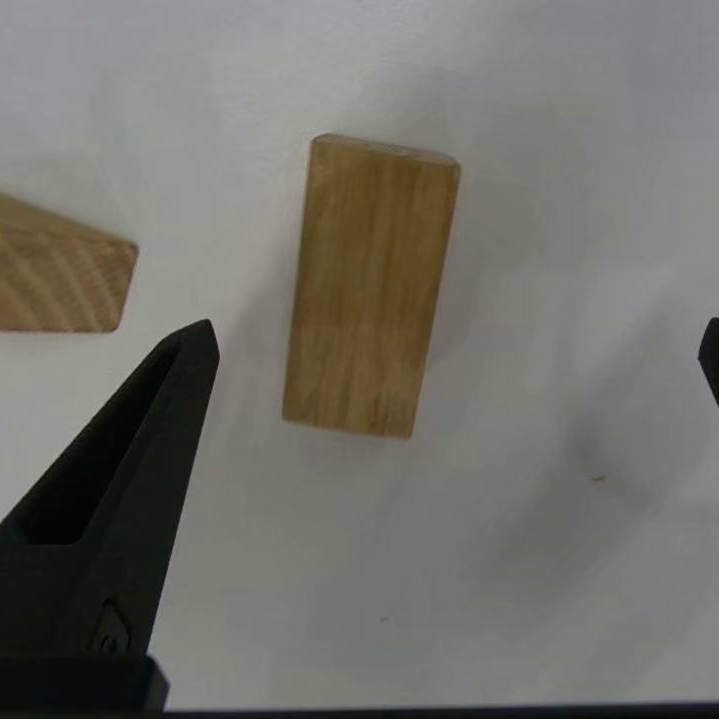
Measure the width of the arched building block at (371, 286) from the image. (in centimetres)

2.9 centimetres

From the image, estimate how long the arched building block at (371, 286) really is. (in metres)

0.060 metres

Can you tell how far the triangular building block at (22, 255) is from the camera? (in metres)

0.138 metres

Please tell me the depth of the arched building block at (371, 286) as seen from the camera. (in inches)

5.1 inches

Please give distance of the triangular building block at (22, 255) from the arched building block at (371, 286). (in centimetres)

7.7 centimetres

